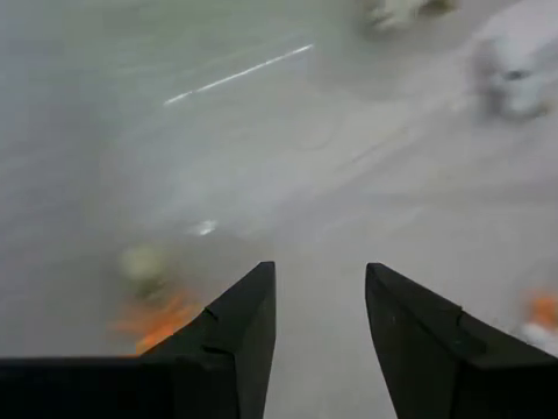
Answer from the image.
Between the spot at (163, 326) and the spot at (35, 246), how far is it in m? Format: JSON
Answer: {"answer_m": 0.049}
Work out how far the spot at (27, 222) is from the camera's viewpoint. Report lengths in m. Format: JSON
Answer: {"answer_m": 0.119}
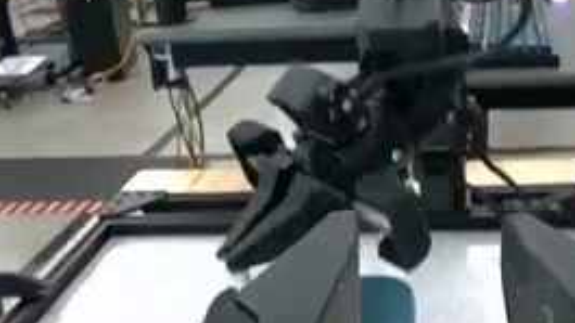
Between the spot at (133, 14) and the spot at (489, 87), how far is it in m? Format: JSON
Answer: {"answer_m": 4.151}
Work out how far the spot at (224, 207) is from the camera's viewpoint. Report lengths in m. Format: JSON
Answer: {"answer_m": 0.821}
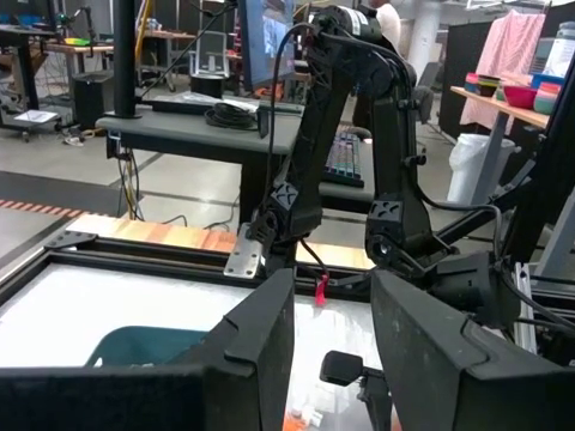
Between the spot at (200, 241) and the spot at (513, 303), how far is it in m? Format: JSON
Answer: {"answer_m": 0.517}
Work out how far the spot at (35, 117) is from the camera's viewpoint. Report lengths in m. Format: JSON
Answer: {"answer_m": 3.860}
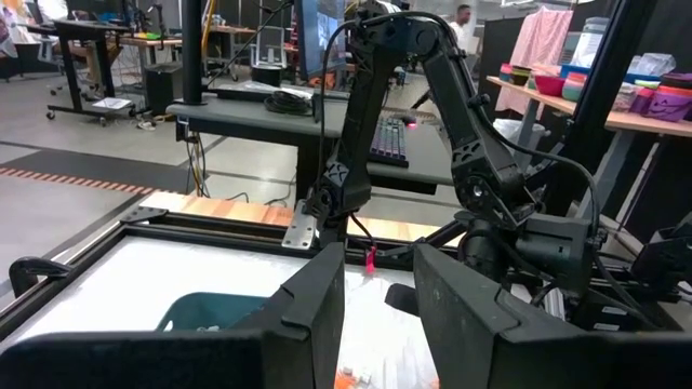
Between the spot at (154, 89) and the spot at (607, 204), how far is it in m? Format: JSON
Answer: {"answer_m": 4.191}
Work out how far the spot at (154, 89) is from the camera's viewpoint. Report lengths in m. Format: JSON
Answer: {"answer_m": 3.730}
